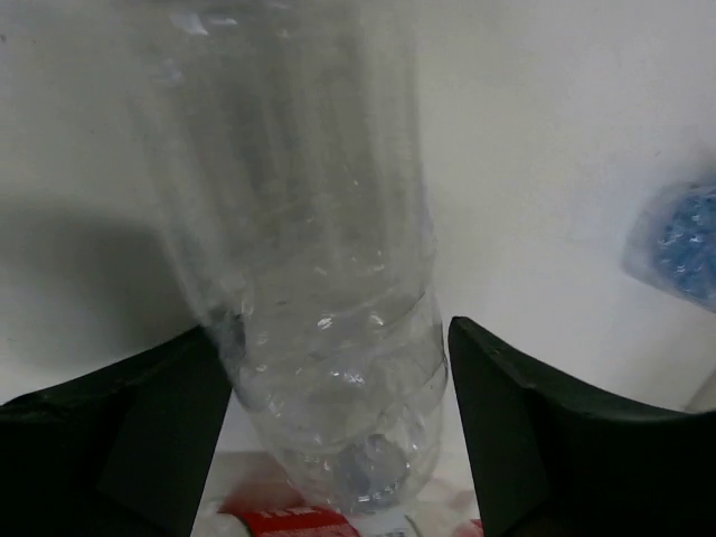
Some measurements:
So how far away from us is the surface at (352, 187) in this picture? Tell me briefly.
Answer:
Looks like 14.7 centimeters.
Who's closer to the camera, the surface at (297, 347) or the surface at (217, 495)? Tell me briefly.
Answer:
The surface at (297, 347) is nearer the lens.
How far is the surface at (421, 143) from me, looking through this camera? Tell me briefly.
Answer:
That's 15.6 centimeters.
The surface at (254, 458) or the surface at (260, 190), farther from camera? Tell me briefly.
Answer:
I'd go with the surface at (254, 458).
